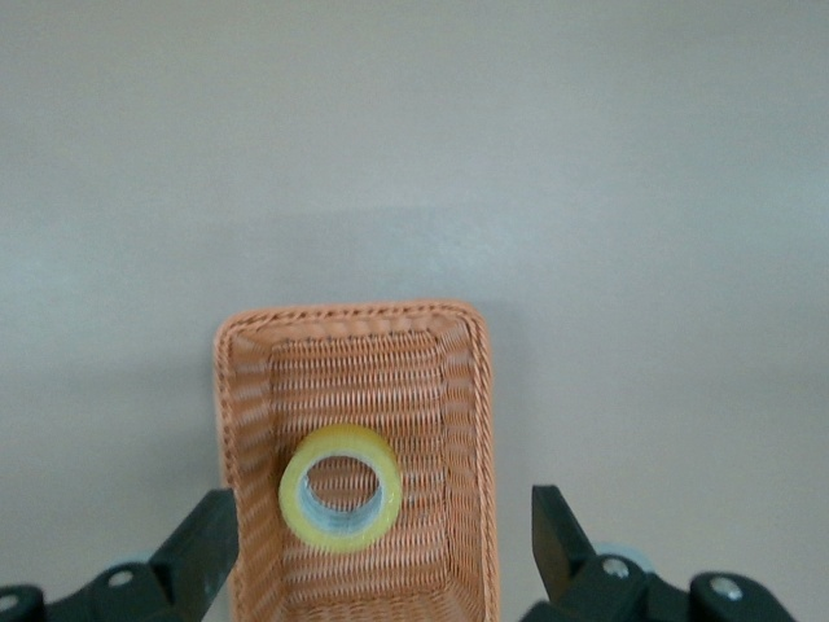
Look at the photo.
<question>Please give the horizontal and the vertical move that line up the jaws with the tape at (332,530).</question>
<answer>2.6 inches to the left / 7.0 inches down</answer>
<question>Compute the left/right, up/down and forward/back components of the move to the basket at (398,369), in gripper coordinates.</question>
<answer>0.2 inches to the left / 1.5 inches down / 13.4 inches forward</answer>
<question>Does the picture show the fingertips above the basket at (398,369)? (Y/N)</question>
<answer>N</answer>
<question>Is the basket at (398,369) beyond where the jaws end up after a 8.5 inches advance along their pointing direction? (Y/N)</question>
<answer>Y</answer>
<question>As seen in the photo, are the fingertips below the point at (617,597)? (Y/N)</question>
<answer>N</answer>
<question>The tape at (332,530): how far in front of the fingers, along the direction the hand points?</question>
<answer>11.3 inches</answer>
